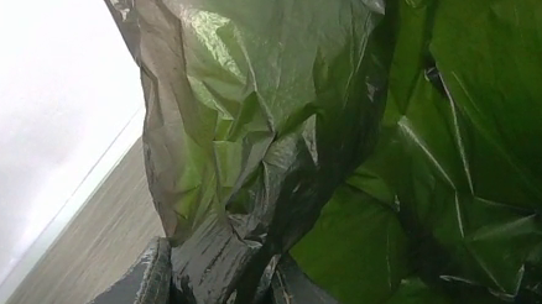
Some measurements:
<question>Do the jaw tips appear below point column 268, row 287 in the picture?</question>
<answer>No</answer>
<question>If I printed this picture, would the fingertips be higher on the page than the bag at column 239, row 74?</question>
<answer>No</answer>
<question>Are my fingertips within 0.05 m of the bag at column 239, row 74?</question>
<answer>No</answer>
